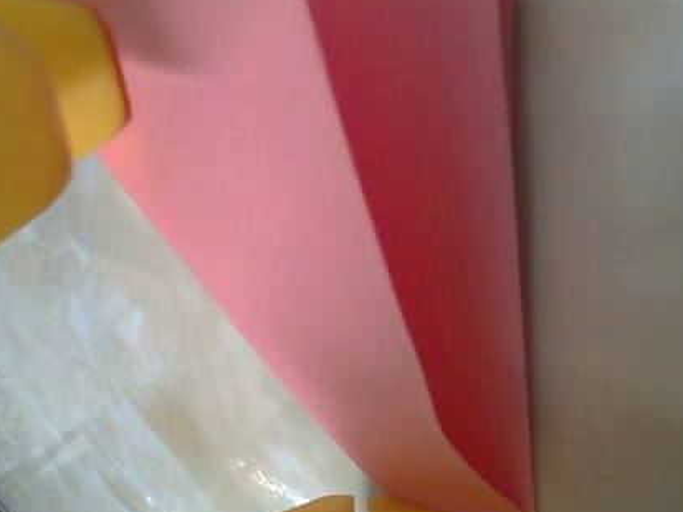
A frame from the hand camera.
[request] What distance separates the point at (311,146) from the camera? Tell me briefly.
[reply] The z-distance from the camera to the point at (311,146) is 6.9 cm.
[request] What distance separates the point at (324,387) from the camera? Tell me briefly.
[reply] The z-distance from the camera to the point at (324,387) is 8.4 cm.
[request] What distance separates the point at (212,322) from the camera? Tell me briefly.
[reply] The z-distance from the camera to the point at (212,322) is 10.3 cm.
[request] What distance separates the point at (62,418) from the camera? Tell me briefly.
[reply] The z-distance from the camera to the point at (62,418) is 19.4 cm.
[request] What distance separates the point at (162,511) from the camera? Tell me briefly.
[reply] The z-distance from the camera to the point at (162,511) is 15.8 cm.
[request] What distance separates the point at (12,474) from the camera? Tell me briefly.
[reply] The z-distance from the camera to the point at (12,474) is 29.8 cm.
